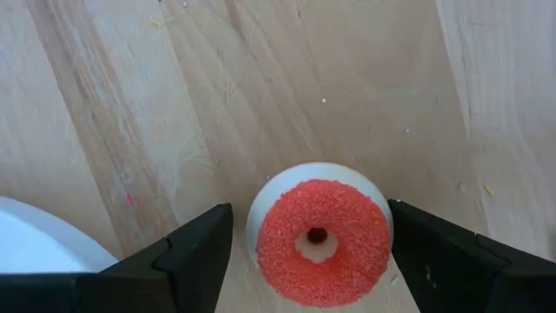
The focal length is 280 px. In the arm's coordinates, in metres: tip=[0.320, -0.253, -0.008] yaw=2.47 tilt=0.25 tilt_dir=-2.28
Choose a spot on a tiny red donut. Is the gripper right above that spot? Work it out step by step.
Tiny red donut: at (316, 239)
Going straight down, the gripper lands at: (306, 208)
Error right in the image ≈ 0.002 m
Error up in the image ≈ -0.007 m
Image right, in the arm's axes = (cos(yaw), sin(yaw)) = (cos(2.47), sin(2.47)) = (-0.783, 0.622)
Image up, in the arm's axes = (-sin(yaw), cos(yaw)) = (-0.622, -0.783)
Move = error right × image right + error up × image up = 0.002 × (-0.783, 0.622) + (-0.007) × (-0.622, -0.783) = (0.003, 0.007) m
Goal = tip + move = (0.320, -0.253) + (0.003, 0.007) = (0.323, -0.246) m
Distance to move = √(0.003² + 0.007²) = 0.008 m
Lined up (within 0.02 m)? 0.008 < 0.02, so yes
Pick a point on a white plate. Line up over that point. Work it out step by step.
White plate: at (34, 239)
Going straight down, the gripper lands at: (306, 208)
Error right in the image ≈ -0.098 m
Error up in the image ≈ -0.009 m
Image right, in the arm's axes = (cos(yaw), sin(yaw)) = (cos(2.47), sin(2.47)) = (-0.783, 0.622)
Image up, in the arm's axes = (-sin(yaw), cos(yaw)) = (-0.622, -0.783)
Move = error right × image right + error up × image up = -0.098 × (-0.783, 0.622) + (-0.009) × (-0.622, -0.783) = (0.082, -0.054) m
Goal = tip + move = (0.320, -0.253) + (0.082, -0.054) = (0.402, -0.307) m
Distance to move = √(0.082² + (-0.054)²) = 0.098 m
Lined up before moving (within 0.02 m)? 0.098 ≥ 0.02, so no
